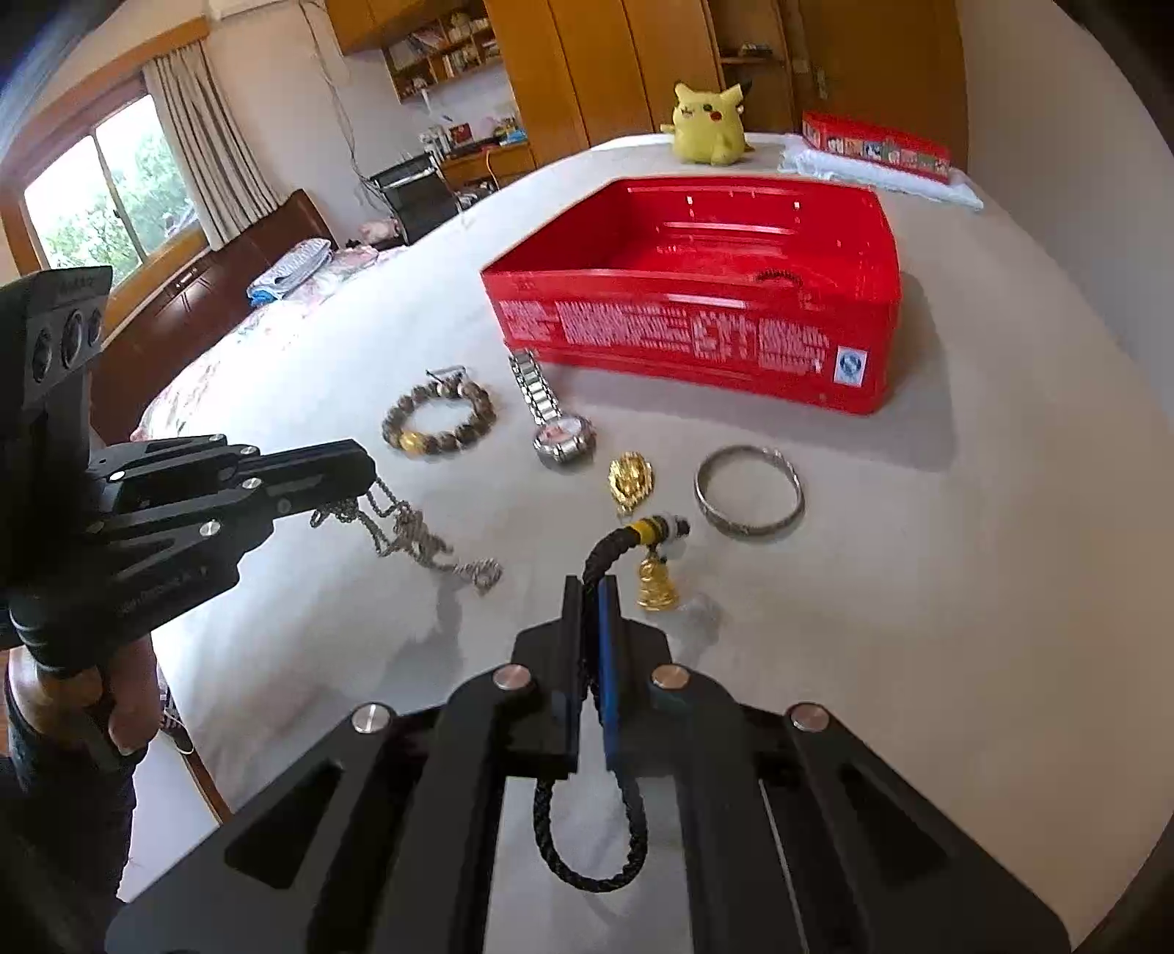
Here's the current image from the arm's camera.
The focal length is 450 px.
narrower than 0.04 m, the gold pendant at column 629, row 475? Write 1 for yes and 0 for no.
=> 1
how far away is the yellow plush toy from the camera in this shot
Answer in meters.
=> 0.55 m
How far does the watch lie from the point of view of this shot in meters?
=> 0.23 m
